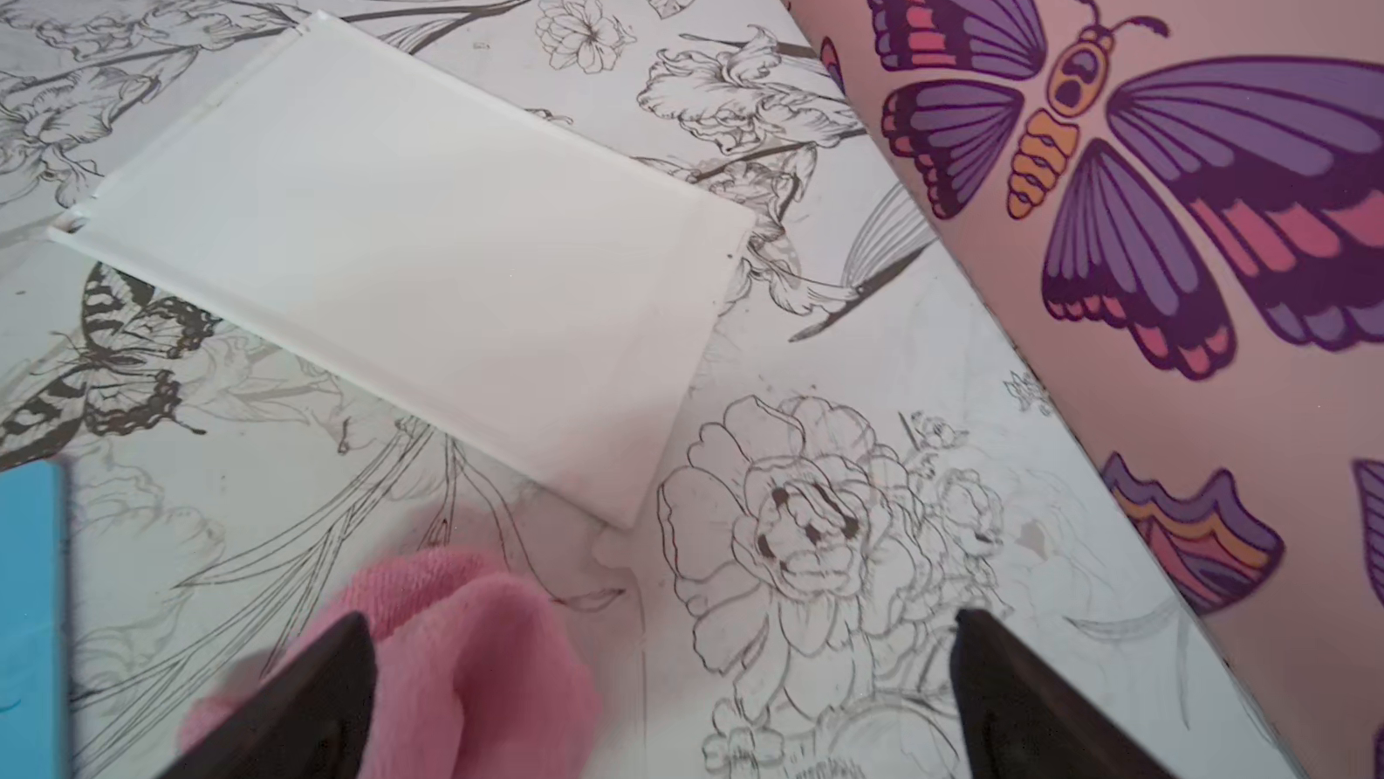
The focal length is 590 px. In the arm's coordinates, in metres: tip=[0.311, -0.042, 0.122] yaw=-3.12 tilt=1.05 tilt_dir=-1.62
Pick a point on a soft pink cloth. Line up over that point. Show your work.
Soft pink cloth: at (424, 778)
Going straight down, the gripper lands at: (620, 687)
Offset right in the picture ≈ -0.045 m
Offset up in the picture ≈ -0.019 m
Picture right, in the arm's axes = (cos(yaw), sin(yaw)) = (cos(-3.12), sin(-3.12)) = (-1.000, -0.022)
Picture up, in the arm's axes = (-sin(yaw), cos(yaw)) = (0.022, -1.000)
Move = offset right × picture right + offset up × picture up = -0.045 × (-1.000, -0.022) + (-0.019) × (0.022, -1.000) = (0.045, 0.020) m
Target = tip + move = (0.311, -0.042) + (0.045, 0.020) = (0.356, -0.022) m
Length of the move = √(0.045² + 0.020²) = 0.049 m
Lined up before the move (within 0.02 m)? 0.049 ≥ 0.02, so no
